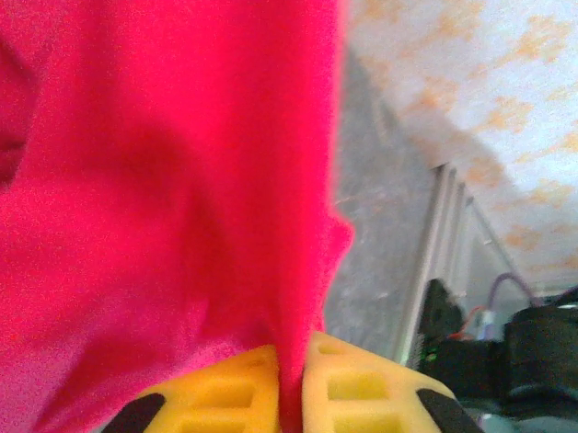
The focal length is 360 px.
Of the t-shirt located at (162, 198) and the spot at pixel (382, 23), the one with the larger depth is the spot at pixel (382, 23).
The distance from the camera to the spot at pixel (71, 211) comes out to 0.16 m.
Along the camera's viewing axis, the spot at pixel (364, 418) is 0.06 m out.
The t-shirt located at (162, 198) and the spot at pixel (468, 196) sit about 0.51 m from each other.
